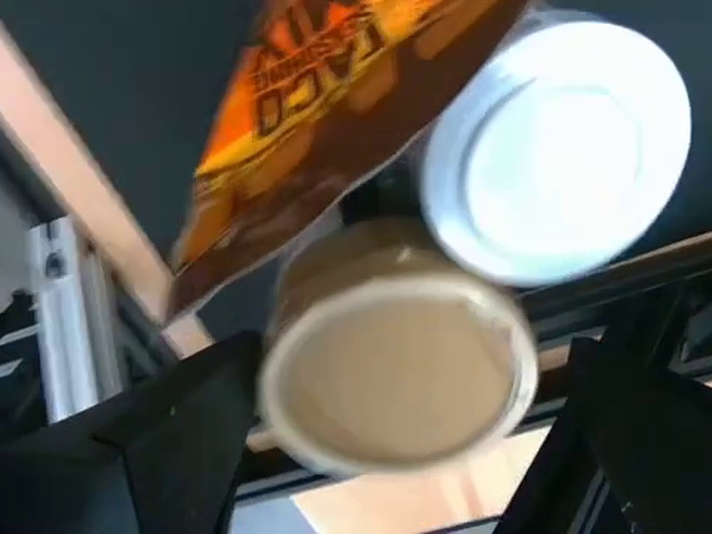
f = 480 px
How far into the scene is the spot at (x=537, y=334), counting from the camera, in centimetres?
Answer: About 22.2 cm.
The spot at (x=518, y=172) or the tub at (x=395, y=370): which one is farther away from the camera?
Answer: The tub at (x=395, y=370).
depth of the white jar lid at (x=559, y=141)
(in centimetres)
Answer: About 8.2 cm.
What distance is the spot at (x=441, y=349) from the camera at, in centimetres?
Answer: About 10.4 cm.
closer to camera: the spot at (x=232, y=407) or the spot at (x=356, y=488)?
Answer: The spot at (x=232, y=407).
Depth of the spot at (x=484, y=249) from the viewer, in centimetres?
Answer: About 9.4 cm.
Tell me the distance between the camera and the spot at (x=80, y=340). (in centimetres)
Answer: About 18.8 cm.
